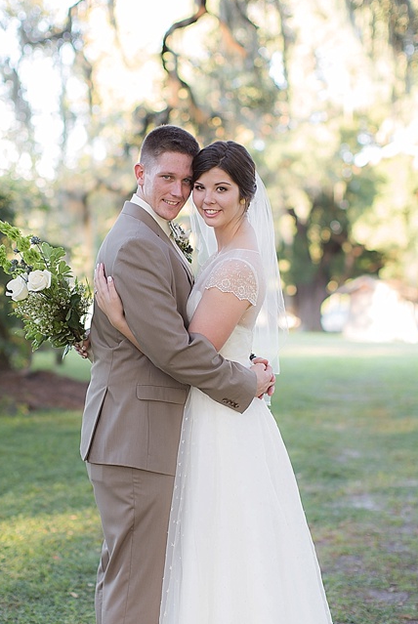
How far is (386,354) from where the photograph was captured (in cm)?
2096

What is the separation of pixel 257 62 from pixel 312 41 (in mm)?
10210

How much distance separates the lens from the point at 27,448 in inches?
304

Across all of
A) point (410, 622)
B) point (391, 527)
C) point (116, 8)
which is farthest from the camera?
point (116, 8)

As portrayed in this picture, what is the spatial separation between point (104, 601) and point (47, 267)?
114 centimetres

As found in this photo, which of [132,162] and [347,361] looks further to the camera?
[347,361]

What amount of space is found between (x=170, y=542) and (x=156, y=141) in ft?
4.40

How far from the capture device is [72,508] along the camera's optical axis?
19.3 ft

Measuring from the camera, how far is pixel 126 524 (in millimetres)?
2788

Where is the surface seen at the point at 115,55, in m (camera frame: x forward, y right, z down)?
(14.30, -1.54, -4.24)

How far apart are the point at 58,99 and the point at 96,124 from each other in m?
6.11

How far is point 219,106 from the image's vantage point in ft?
41.0

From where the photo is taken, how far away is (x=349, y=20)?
847 centimetres

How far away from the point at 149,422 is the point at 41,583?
6.73 ft

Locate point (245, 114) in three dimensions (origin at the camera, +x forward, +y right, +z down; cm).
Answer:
(1233, 51, -279)

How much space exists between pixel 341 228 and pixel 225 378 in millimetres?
27593

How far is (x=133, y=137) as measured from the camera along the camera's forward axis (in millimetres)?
12595

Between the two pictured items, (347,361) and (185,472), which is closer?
(185,472)

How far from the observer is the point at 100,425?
112 inches

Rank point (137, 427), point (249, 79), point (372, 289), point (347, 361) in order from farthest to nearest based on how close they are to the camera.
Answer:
point (372, 289)
point (347, 361)
point (249, 79)
point (137, 427)

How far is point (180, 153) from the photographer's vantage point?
290 centimetres

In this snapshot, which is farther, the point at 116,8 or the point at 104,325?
the point at 116,8

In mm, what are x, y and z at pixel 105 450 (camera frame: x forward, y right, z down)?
(2798, -335, 451)
